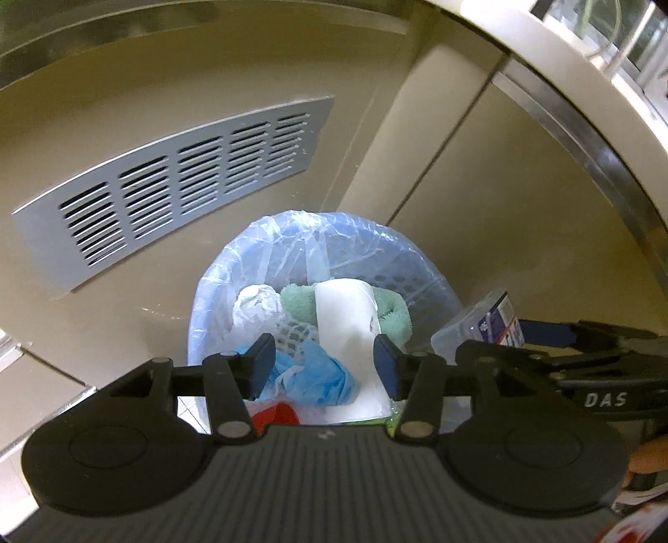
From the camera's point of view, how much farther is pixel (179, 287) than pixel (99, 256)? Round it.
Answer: about 4 inches
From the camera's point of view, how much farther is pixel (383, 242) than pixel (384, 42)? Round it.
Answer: about 4 inches
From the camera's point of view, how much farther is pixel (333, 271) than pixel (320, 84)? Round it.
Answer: about 5 inches
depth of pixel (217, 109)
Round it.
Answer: about 6 inches
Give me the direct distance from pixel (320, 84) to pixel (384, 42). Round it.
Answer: about 3 inches
